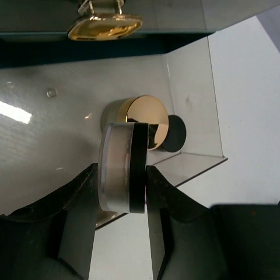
How far does the jar at 136,113 lie from the point of view of this shot?
A) 0.46 m
B) 0.10 m
C) 0.05 m
D) 0.22 m
Answer: D)
Which of the compact at 117,167 and the open drawer at 194,99 is at the greater distance from the camera?
A) the open drawer
B) the compact
Answer: A)
Tell which is farther away: the spot at 167,94 or the spot at 40,87.
A) the spot at 40,87
B) the spot at 167,94
Answer: B)
What is the range offset of the spot at 78,181 behind the spot at 35,256?
A) 0.11 m
B) 0.21 m
C) 0.41 m
D) 0.05 m
Answer: D)
i need the depth for the spot at 91,128
A) 0.51 m
B) 0.24 m
C) 1.06 m
Answer: B)
